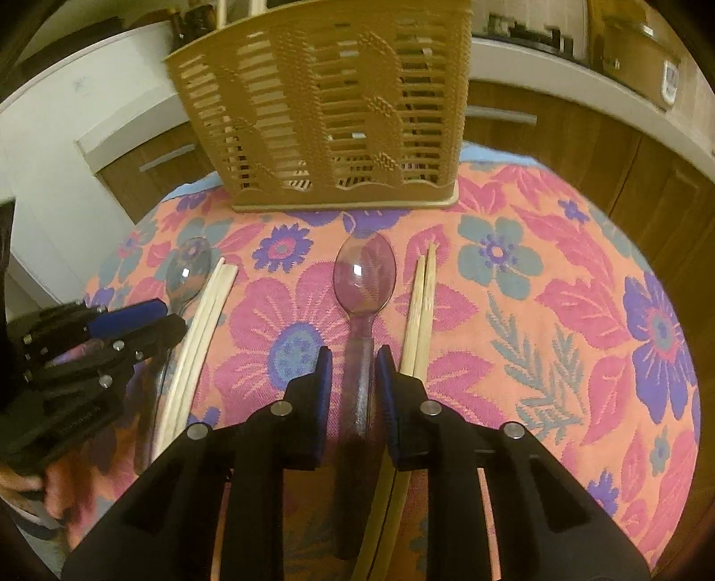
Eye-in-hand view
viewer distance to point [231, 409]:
0.12 m
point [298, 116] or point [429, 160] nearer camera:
point [298, 116]
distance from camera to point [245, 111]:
0.13 m
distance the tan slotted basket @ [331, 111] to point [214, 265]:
0.13 m
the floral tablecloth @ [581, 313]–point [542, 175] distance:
0.14 m
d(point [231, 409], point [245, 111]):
0.17 m
